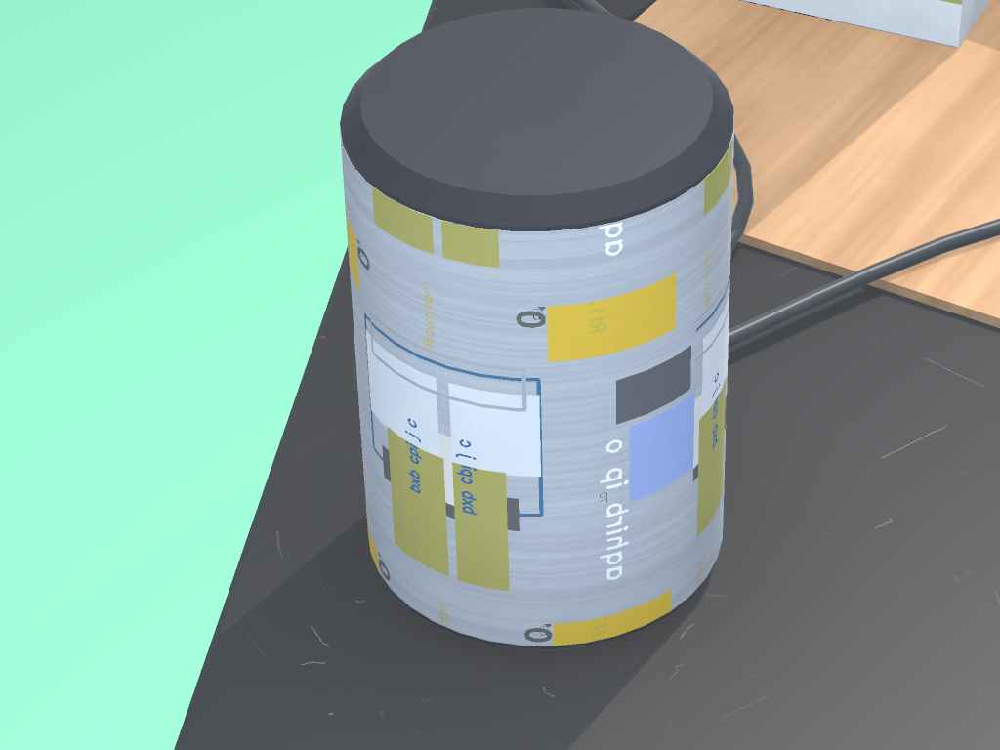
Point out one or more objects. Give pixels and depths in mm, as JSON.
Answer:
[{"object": "can", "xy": [541, 322], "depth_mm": 523}]

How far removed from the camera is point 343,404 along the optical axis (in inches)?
25.32

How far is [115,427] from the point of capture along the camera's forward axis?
1608 mm

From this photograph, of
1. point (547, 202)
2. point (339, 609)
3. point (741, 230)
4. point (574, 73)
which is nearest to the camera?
point (547, 202)

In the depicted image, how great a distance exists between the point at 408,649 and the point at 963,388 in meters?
0.15

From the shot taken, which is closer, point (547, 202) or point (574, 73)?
point (547, 202)

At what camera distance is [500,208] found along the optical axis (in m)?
0.51

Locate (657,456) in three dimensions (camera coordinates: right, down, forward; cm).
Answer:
(3.0, 1.6, 55.1)

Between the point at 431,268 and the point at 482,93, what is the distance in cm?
3.8

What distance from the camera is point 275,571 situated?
599mm

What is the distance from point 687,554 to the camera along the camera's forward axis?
0.57 metres

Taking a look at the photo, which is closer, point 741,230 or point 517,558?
point 517,558

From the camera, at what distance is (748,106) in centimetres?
73.3

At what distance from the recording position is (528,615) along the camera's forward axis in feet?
1.86

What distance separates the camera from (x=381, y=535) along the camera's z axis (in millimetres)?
581

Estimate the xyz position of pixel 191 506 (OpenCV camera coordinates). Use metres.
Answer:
(-0.166, 0.071, 1.552)

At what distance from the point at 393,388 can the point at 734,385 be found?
0.397 ft

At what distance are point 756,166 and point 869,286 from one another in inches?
2.10
